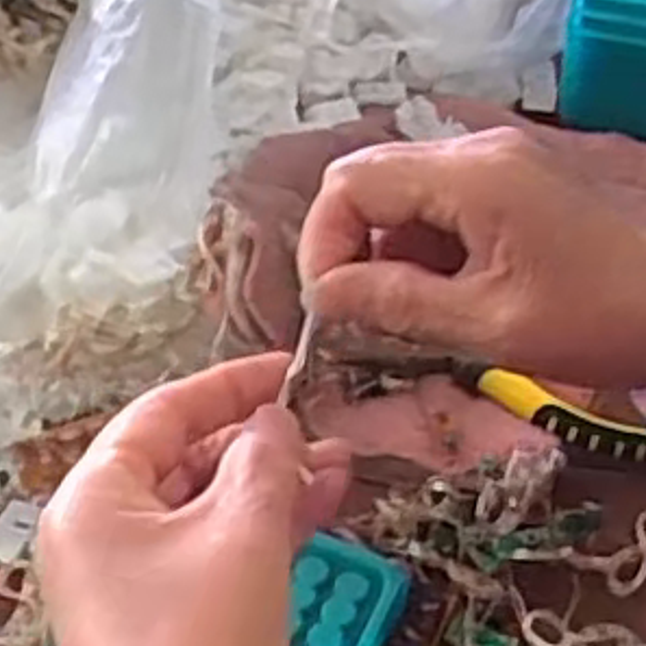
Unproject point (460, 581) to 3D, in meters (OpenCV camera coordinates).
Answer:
(0.051, 0.096, 0.479)

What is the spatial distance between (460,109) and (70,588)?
445 mm

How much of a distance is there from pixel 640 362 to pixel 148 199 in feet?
0.929

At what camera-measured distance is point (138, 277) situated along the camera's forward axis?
0.539 m

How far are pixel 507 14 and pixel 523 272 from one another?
0.450 metres

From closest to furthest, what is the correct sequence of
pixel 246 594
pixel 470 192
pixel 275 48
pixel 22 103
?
1. pixel 246 594
2. pixel 470 192
3. pixel 22 103
4. pixel 275 48

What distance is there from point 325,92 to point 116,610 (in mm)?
454

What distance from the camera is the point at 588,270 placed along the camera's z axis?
0.352 metres

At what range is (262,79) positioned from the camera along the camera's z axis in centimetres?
68.7

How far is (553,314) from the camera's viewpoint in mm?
349

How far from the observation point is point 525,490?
0.504 metres

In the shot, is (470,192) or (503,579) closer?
(470,192)

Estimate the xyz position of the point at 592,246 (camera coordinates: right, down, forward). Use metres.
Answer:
(0.074, -0.021, 0.357)

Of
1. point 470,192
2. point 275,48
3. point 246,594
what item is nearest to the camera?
point 246,594

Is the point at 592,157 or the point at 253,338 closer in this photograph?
the point at 253,338

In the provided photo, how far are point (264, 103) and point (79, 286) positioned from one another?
0.180m

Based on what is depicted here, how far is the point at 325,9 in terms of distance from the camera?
713mm

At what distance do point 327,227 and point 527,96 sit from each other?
38.4 cm

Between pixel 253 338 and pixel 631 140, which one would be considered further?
pixel 631 140

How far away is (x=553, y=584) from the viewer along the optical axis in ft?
1.574

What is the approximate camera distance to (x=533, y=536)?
491 millimetres

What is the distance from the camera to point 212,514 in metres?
0.313

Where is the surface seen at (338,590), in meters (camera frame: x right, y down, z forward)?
(0.005, 0.096, 0.468)
